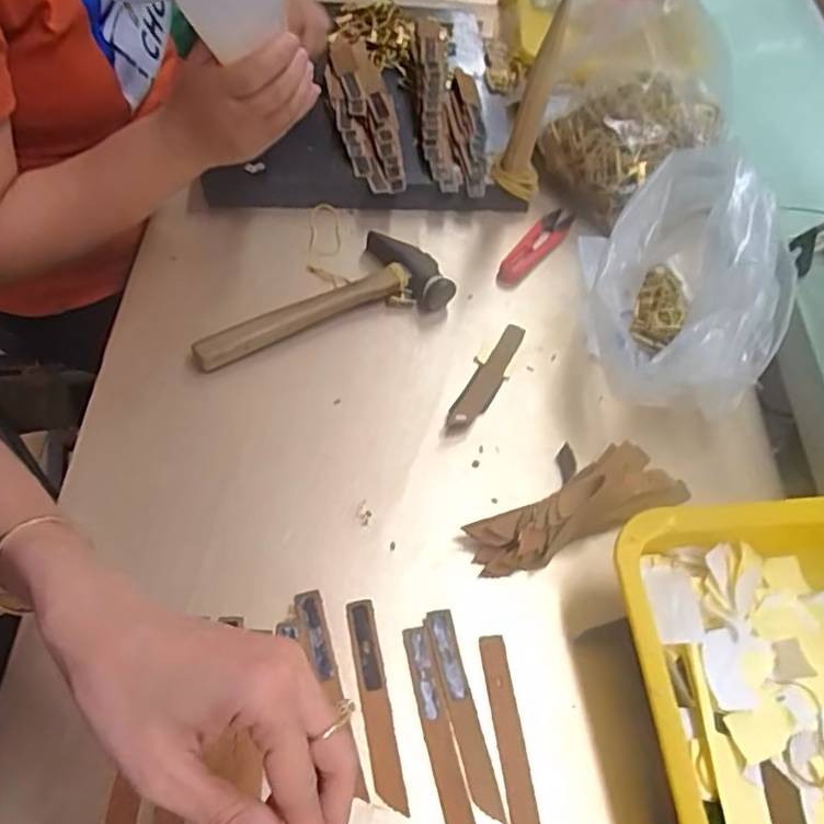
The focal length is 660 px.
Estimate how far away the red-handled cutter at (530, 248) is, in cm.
60.6
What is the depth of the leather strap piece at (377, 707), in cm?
40.2
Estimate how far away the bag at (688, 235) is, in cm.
51.0
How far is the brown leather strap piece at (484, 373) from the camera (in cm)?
52.4
